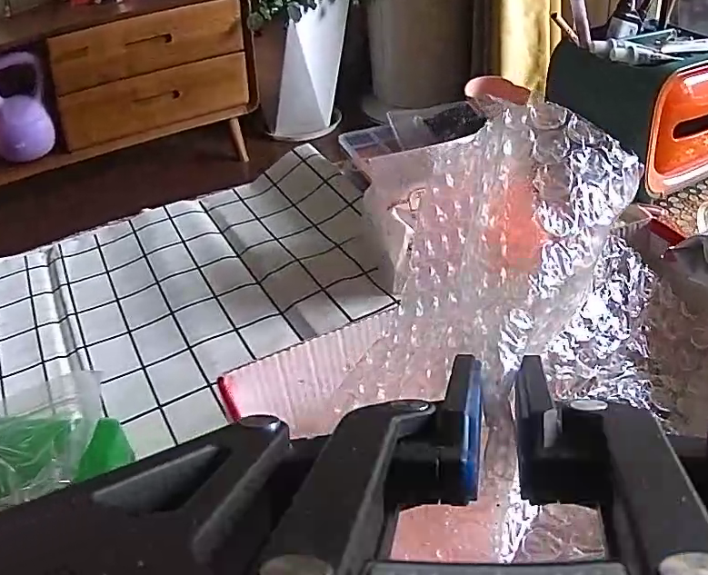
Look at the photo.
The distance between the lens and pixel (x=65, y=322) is 53.4 cm.
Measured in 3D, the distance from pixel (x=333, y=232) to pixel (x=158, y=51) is 118.8 cm.
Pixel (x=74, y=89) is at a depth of 151.7 cm.
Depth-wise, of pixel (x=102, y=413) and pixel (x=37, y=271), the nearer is pixel (x=102, y=413).
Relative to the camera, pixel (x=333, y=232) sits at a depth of 60.2 cm.
